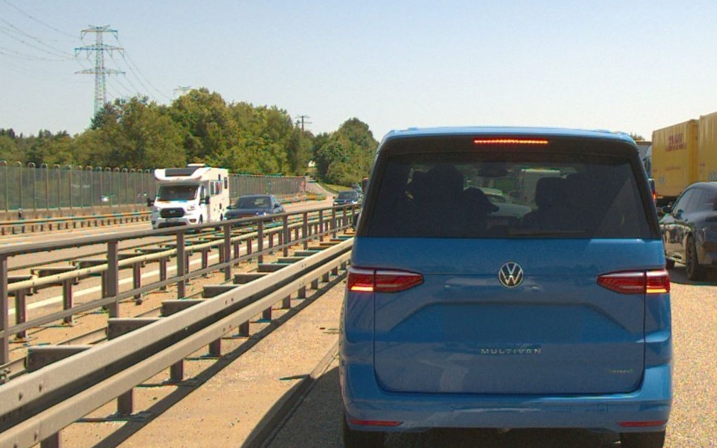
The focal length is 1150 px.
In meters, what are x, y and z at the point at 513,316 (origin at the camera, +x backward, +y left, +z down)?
(-6.02, -0.82, 0.47)

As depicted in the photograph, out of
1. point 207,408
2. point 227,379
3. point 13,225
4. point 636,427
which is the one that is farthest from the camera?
point 13,225

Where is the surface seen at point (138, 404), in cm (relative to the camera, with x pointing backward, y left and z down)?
(-774, 142, 112)

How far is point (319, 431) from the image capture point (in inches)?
294

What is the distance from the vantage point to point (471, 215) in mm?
6098

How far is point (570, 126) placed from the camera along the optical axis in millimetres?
6486

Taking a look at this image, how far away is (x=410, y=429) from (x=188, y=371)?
331cm

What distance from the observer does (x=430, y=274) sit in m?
6.02

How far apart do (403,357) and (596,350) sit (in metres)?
1.02

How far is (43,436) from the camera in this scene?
501cm

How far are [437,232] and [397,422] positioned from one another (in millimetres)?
967

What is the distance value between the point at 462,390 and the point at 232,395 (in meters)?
2.73

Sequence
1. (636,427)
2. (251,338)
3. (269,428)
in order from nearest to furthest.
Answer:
(636,427) < (269,428) < (251,338)

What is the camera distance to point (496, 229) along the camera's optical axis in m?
6.22

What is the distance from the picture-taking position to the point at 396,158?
6.10m

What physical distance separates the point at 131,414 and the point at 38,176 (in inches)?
2415

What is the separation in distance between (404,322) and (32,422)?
6.39 feet

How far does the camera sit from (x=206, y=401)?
8.21 meters

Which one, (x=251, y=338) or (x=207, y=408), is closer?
(x=207, y=408)

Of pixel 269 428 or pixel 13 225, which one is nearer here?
pixel 269 428

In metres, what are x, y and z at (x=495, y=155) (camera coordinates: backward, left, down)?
(-6.06, -0.73, -0.35)

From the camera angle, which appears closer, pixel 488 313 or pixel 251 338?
pixel 488 313

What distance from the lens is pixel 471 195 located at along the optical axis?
625cm
